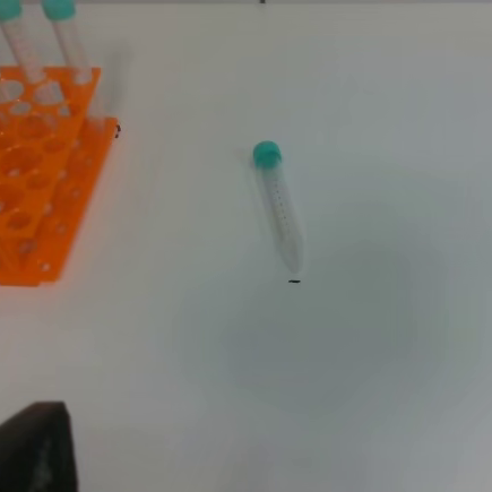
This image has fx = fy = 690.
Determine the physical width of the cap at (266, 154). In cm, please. 2 centimeters
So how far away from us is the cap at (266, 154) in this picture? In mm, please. 522 millimeters
